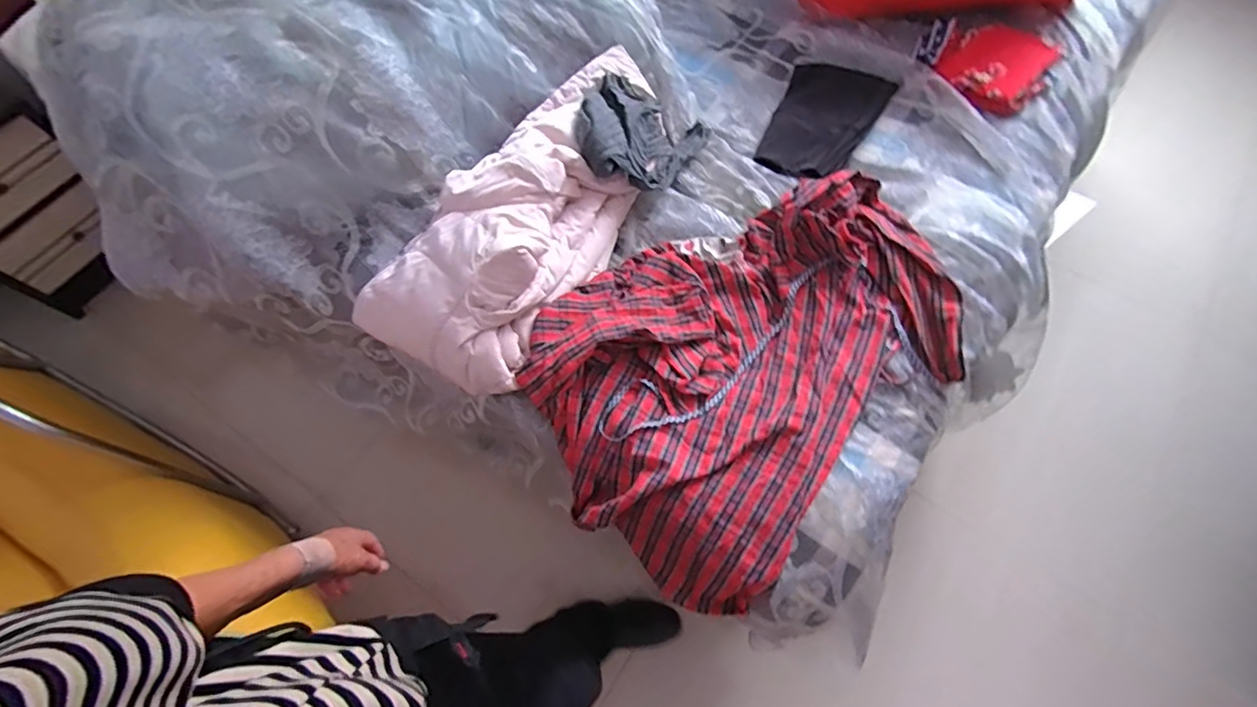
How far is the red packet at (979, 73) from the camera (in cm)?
99.6
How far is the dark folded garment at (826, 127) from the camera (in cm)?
98.6
